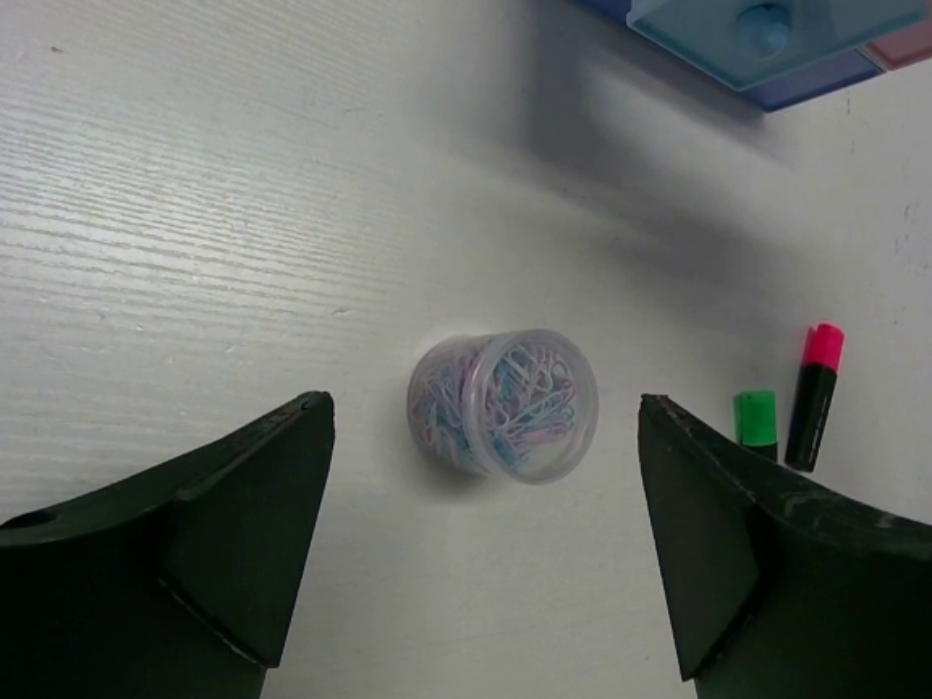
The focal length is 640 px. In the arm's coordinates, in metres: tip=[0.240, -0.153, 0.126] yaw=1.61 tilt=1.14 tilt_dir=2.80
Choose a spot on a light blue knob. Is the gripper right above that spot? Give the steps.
Light blue knob: at (764, 26)
Spot straight below the gripper: (301, 408)
Error right in the picture ≈ 0.112 m
Error up in the picture ≈ 0.136 m
Picture right, in the arm's axes = (cos(yaw), sin(yaw)) = (cos(1.61), sin(1.61)) = (-0.039, 0.999)
Picture up, in the arm's axes = (-sin(yaw), cos(yaw)) = (-0.999, -0.039)
Move = error right · picture right + error up · picture up = 0.112 · (-0.039, 0.999) + 0.136 · (-0.999, -0.039) = (-0.140, 0.107) m
Goal = tip + move = (0.240, -0.153) + (-0.140, 0.107) = (0.100, -0.046) m
Distance to move = √((-0.140)² + 0.107²) = 0.176 m
Lined up (within 0.02 m)? 0.176 ≥ 0.02, so no
